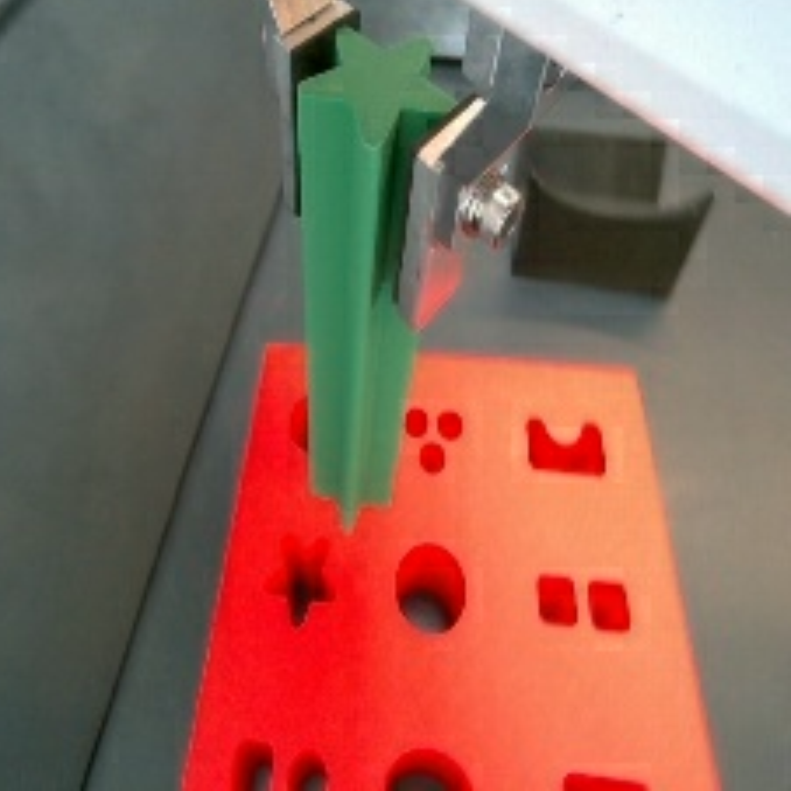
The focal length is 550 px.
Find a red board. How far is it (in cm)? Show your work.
Pixel: (526, 540)
Edges: (225, 568), (673, 568)
Apparent span = 673 - 225 = 448 px
Real span ≈ 22.8 cm
Depth = focal length * real span / apparent span = 550 * 22.8 / 448 = 28.0 cm
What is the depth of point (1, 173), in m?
0.33
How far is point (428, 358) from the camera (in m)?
0.34
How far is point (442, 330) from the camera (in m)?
0.42
